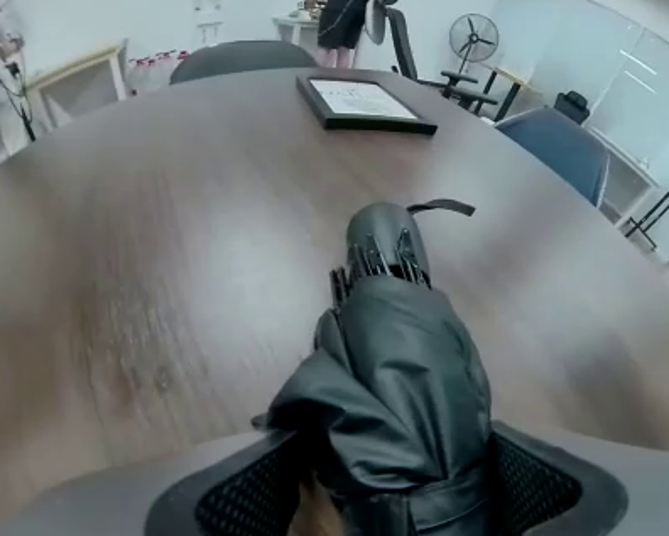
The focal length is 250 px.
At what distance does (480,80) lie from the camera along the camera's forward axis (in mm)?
3203

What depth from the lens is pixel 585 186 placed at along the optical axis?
0.530 meters

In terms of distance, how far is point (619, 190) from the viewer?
2.139 m

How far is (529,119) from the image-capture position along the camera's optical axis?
657mm

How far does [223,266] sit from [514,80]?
3960mm

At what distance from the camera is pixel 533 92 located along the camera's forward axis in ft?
8.274

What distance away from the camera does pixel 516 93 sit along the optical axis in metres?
2.591

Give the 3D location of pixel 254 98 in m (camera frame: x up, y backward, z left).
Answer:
(0.254, -0.364, 0.128)

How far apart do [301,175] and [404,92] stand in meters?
0.383

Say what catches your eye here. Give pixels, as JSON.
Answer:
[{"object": "folded umbrella", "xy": [399, 362]}]

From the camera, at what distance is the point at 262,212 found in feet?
0.712

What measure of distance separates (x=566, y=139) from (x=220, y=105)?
3.110ft

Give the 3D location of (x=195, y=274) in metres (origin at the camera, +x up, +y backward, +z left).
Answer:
(-0.003, -0.176, 0.098)

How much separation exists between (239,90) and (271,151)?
0.215 meters

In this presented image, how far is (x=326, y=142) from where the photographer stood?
0.297 metres
